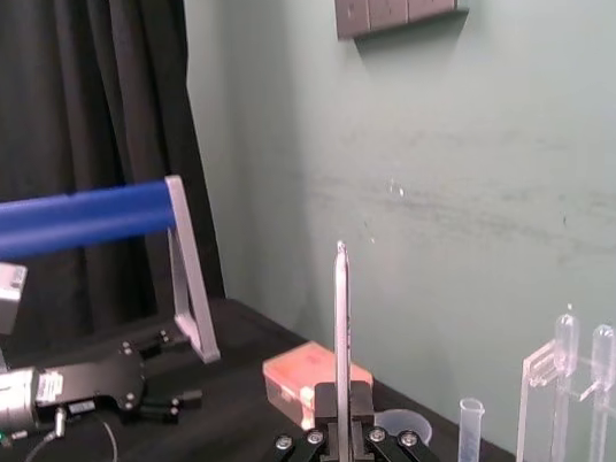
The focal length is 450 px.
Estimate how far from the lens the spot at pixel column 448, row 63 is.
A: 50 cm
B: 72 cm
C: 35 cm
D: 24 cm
B

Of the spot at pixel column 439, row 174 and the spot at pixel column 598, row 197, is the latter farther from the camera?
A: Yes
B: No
B

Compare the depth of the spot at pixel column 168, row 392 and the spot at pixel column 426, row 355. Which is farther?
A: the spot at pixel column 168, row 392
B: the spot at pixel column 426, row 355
B

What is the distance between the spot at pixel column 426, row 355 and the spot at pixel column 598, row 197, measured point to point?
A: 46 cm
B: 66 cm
A

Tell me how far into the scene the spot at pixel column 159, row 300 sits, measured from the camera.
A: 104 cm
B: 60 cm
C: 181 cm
A

